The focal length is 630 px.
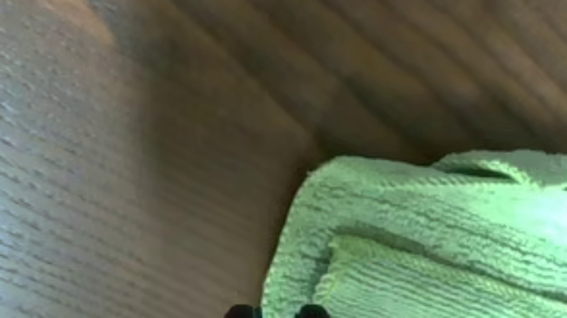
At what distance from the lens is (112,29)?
161mm

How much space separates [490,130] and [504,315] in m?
0.058

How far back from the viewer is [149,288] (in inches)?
7.01

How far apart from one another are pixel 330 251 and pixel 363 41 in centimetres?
6.3

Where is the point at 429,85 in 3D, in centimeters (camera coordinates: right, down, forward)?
(4.5, -2.3, 19.6)

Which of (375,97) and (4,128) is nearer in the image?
(4,128)

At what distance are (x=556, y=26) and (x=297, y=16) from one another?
92 mm

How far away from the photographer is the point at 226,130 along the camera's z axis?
0.176 metres

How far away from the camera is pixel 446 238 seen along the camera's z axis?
0.629ft

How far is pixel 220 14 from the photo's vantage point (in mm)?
170

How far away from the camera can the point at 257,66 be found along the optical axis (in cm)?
17.6

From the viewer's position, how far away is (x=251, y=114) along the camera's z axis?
0.584ft

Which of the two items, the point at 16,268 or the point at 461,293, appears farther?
the point at 461,293

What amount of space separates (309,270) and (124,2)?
9.1 centimetres

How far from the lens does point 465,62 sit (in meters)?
0.198

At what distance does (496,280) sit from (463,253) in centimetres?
1.4

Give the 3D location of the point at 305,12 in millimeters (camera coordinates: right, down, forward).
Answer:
(6, -42, 178)

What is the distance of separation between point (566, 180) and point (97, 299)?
0.143 m

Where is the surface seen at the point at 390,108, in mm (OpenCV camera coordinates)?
(33, -16, 193)

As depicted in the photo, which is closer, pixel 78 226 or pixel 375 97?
pixel 78 226

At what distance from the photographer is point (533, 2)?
20.3cm
